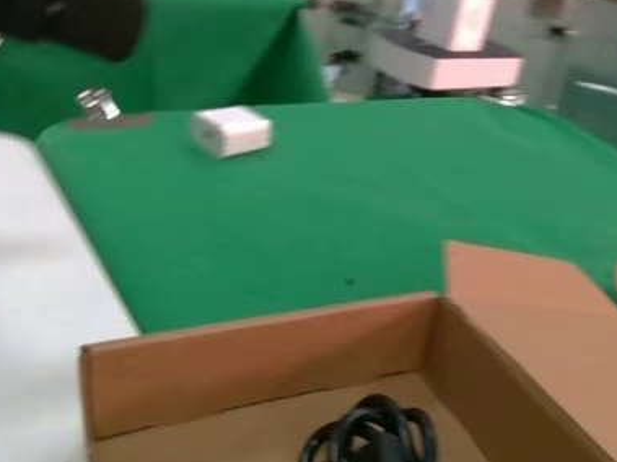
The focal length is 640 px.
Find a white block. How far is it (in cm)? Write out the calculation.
Position in the image: (227, 132)
Edges: (194, 136), (270, 126)
Size in pixels = √((270 − 194)² + (136 − 126)²) = 77 px
True size ≈ 6.7 cm
Distance = focal length × true size / size in pixels = 640 × 6.7 / 77 = 55.7 cm
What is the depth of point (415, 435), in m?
0.30
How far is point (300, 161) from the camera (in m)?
0.58
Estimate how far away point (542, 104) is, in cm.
363.4
